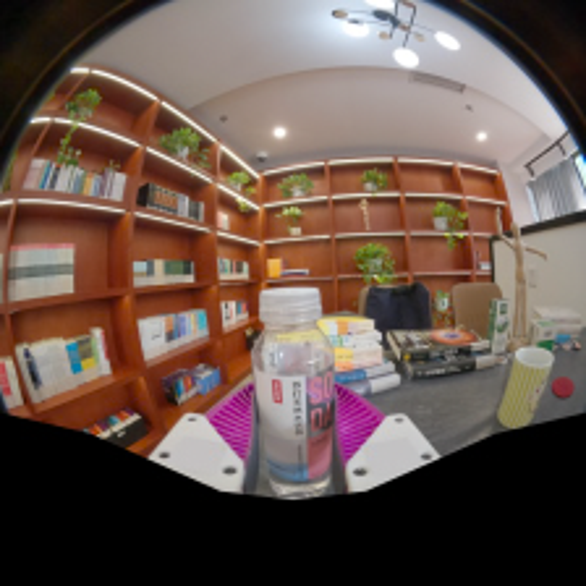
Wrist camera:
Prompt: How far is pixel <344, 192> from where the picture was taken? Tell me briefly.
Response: The distance from the camera to pixel <344, 192> is 8.0 ft.

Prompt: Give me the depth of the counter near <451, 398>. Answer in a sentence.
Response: Relative to the camera, the counter near <451, 398> sits at a depth of 0.9 ft.

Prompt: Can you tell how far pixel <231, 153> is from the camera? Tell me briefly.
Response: The depth of pixel <231, 153> is 6.5 ft.

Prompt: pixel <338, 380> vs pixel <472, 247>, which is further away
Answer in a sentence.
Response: Of the two, pixel <338, 380> and pixel <472, 247>, the farther is pixel <472, 247>.

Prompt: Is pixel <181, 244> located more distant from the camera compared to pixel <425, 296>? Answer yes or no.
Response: yes

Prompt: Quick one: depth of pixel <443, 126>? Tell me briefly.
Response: The picture puts pixel <443, 126> at a depth of 4.7 ft.

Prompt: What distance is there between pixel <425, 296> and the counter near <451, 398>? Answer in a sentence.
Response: The 3D distance between pixel <425, 296> and the counter near <451, 398> comes to 2.5 ft.

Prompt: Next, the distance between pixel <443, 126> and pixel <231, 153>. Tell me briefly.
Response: The distance separating pixel <443, 126> and pixel <231, 153> is roughly 7.4 ft.

